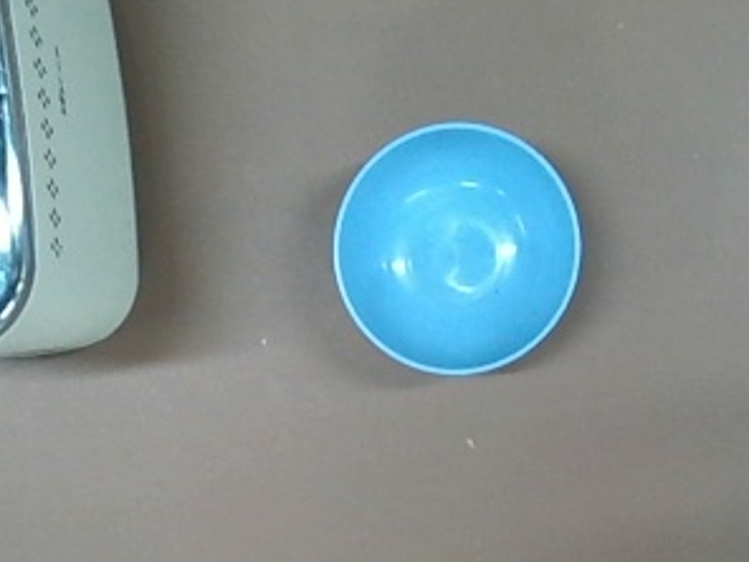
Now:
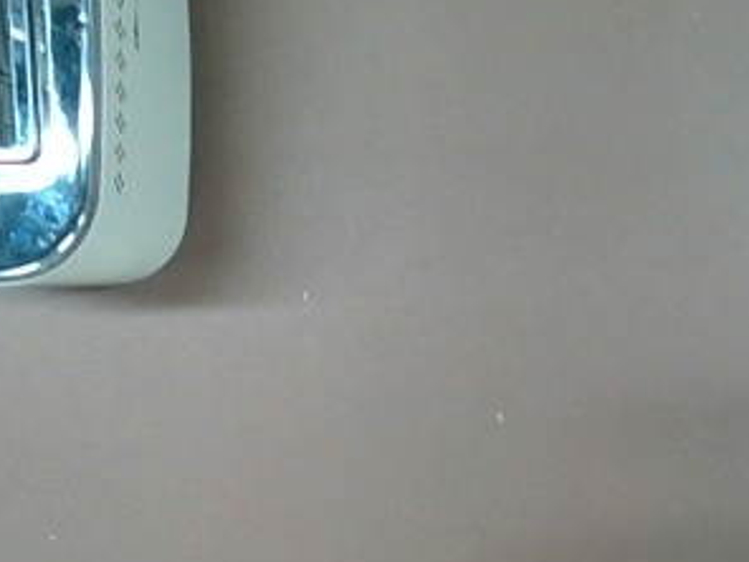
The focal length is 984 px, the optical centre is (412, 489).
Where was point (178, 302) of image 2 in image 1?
[137, 361]
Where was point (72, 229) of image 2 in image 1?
[11, 296]
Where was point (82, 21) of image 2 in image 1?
[2, 94]
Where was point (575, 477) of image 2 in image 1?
[552, 496]
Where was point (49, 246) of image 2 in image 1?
out of view
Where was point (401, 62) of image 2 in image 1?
[335, 103]
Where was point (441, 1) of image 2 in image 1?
[368, 39]
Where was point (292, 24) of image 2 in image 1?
[224, 77]
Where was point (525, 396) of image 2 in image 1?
[492, 419]
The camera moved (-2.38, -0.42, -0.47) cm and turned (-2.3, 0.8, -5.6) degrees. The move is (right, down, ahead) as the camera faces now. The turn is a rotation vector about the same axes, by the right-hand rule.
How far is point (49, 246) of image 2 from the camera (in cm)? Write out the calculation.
Match in image 1: out of view, so can't triangulate
Estimated depth ≈ 42.6 cm
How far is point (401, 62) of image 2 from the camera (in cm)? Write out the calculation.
Match in image 1: (335, 103)
Lens distortion: small
Without the rotation = (335, 103) rotated by (2.3, -0.8, 5.6) degrees = (360, 50)
Shift in x = 360 - 401 = -41 px
Pixels from centre = 360 - 412 = -52 px
Depth = (focal length * move right - pixels from centre * move ahead) / shift = (984 * (-2.38) - (-52) * (-0.47)) / (-41) = (-2341.92 - 24.44) / (-41) = -2366.36 / (-41) = 57.7 cm
